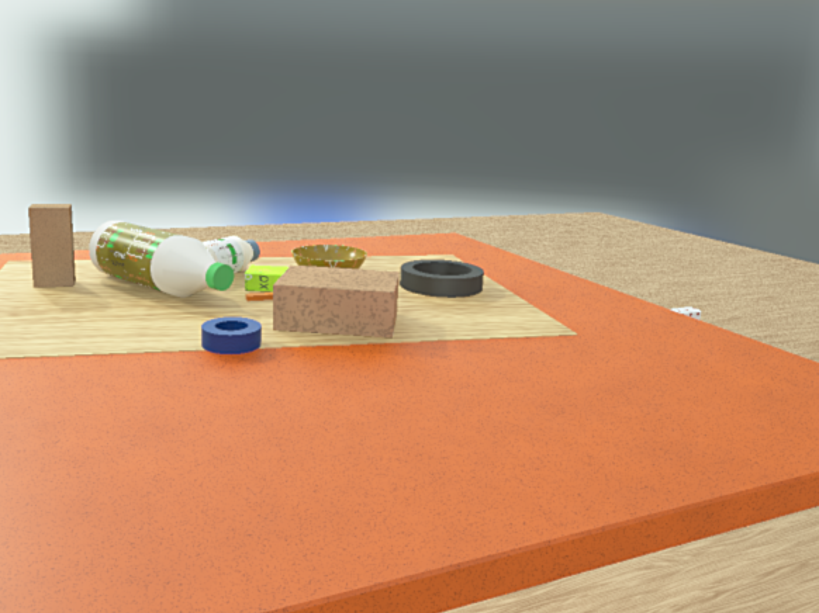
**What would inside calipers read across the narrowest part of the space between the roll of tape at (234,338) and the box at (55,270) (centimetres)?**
approximately 25.8 centimetres

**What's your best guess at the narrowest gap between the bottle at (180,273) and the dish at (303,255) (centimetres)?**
approximately 12.6 centimetres

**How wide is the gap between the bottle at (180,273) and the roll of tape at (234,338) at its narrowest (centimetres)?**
approximately 8.9 centimetres

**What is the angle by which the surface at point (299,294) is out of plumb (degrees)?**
approximately 1 degree

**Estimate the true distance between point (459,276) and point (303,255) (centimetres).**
approximately 22.9 centimetres

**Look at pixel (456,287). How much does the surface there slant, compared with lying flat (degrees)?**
approximately 90 degrees

